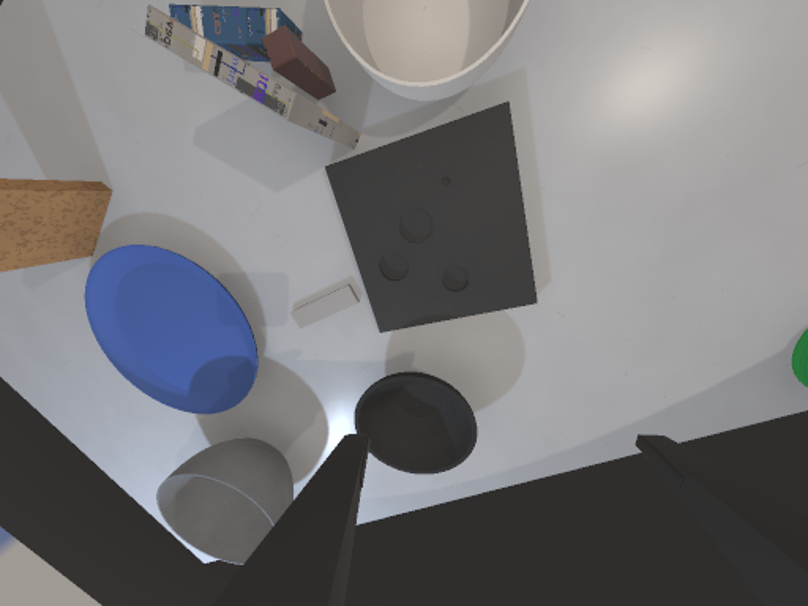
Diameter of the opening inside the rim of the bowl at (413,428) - 4.1 inches
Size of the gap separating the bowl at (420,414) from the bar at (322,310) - 2.8 inches
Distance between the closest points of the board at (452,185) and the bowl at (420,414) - 1.5 inches
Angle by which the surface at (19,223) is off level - 90 deg
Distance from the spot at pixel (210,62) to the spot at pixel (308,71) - 2.5 inches
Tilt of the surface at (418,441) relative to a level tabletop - 44 deg
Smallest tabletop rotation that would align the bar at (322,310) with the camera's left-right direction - 27 deg
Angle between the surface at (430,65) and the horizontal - 0 deg
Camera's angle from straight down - 23 deg
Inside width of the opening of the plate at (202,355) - 7.7 inches
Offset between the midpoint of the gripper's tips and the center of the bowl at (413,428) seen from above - 5.3 inches
